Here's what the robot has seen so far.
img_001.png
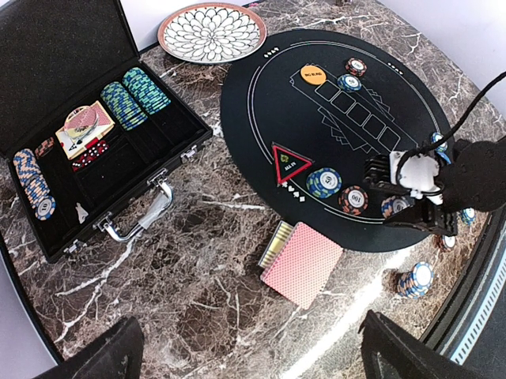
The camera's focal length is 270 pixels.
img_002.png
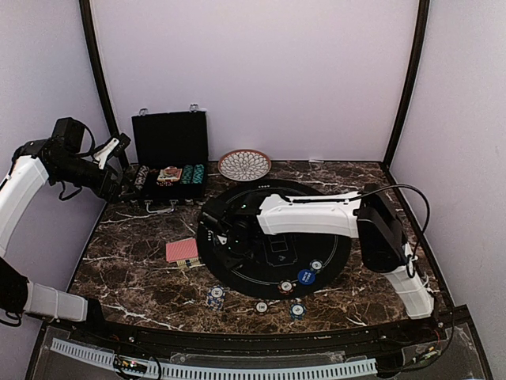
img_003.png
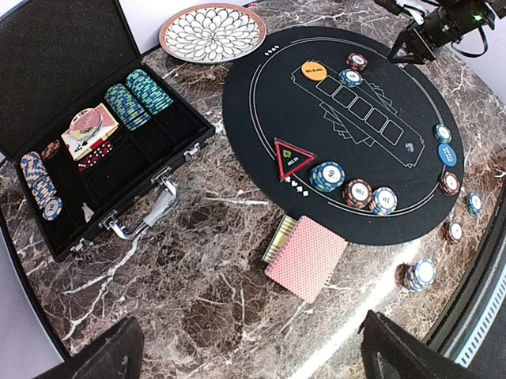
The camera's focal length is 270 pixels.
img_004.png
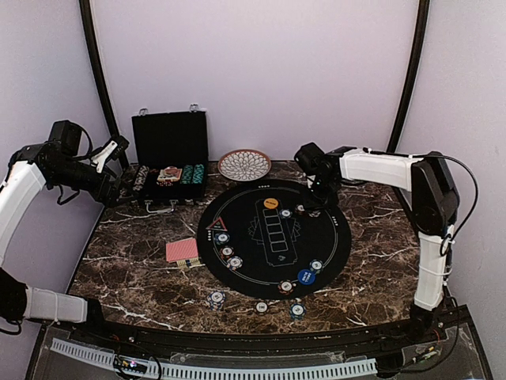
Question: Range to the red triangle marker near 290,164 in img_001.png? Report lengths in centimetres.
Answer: 39.2 cm.

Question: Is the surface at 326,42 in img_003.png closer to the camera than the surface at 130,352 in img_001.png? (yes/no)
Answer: No.

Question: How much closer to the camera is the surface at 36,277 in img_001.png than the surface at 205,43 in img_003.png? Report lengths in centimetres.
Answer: 17.1 cm.

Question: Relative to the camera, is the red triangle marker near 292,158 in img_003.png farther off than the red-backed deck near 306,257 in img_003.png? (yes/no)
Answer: Yes.

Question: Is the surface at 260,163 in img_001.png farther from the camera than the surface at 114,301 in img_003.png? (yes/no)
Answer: Yes.

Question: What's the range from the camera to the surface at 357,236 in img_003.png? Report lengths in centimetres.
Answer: 35.8 cm.

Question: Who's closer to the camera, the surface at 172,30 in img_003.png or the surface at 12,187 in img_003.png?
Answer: The surface at 12,187 in img_003.png.

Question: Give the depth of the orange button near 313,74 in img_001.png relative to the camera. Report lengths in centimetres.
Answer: 46.5 cm.

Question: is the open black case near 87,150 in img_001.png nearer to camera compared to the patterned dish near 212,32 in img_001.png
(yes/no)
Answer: Yes.

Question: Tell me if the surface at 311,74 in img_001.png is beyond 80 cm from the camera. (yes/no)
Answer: No.

